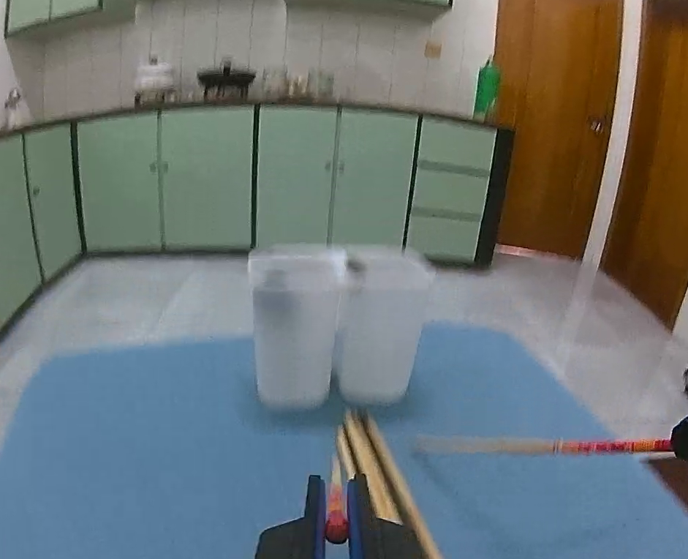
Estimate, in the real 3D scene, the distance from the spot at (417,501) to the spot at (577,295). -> ~2.23 m
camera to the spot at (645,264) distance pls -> ~2.29 m
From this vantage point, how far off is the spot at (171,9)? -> ~2.08 m
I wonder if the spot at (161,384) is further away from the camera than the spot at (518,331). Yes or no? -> no
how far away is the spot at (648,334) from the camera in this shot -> ~1.83 m
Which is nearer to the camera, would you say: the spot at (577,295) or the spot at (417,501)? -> the spot at (417,501)
